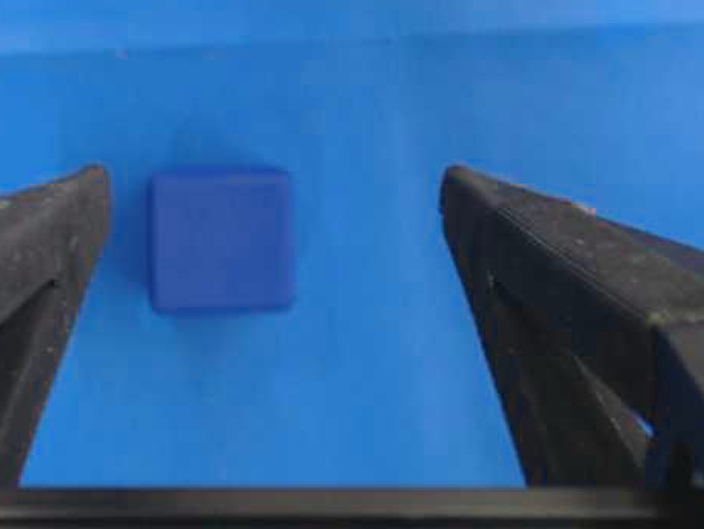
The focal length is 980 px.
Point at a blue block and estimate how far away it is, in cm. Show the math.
Location: (222, 239)
Edges: (147, 241), (294, 239)
Apparent size = √((294 − 147)² + (241 − 239)²) = 147 px
Real size ≈ 4.0 cm
Depth = focal length × real size / apparent size = 980 × 4.0 / 147 = 26.7 cm
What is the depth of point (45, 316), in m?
0.140
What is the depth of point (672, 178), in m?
0.315
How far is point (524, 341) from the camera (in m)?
0.136
